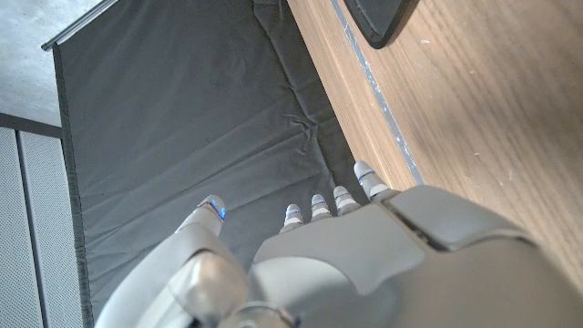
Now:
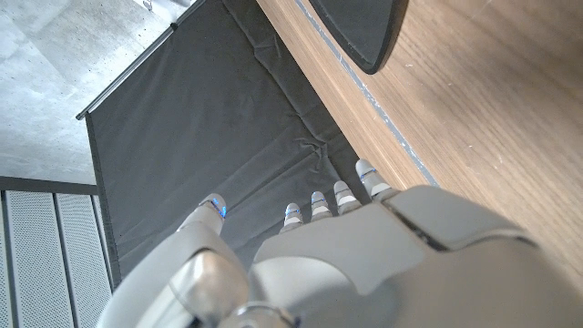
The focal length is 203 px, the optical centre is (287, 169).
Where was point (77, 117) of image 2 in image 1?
[43, 48]
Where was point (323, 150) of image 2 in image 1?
[313, 132]
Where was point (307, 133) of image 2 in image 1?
[299, 110]
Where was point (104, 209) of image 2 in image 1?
[69, 157]
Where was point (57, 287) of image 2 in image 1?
[18, 230]
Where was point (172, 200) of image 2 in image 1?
[145, 159]
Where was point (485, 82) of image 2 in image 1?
[522, 73]
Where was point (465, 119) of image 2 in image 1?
[479, 120]
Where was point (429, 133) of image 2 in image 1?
[430, 131]
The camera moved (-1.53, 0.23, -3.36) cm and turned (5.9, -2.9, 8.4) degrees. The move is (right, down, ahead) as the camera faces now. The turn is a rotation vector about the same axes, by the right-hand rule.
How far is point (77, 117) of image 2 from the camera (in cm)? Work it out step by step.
In image 1: (43, 48)
Lens distortion: small, but non-square pixels can throw off triangulation
Estimated depth ~ 92.6 cm
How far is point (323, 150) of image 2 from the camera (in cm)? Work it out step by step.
In image 1: (313, 132)
Lens distortion: small
Corrected for the turn = (313, 132) rotated by (-5.9, 2.9, -8.4) degrees = (319, 149)
Shift in x = 319 - 323 = -4 px, too small to triangulate
Estimated depth ~ 56.8 cm
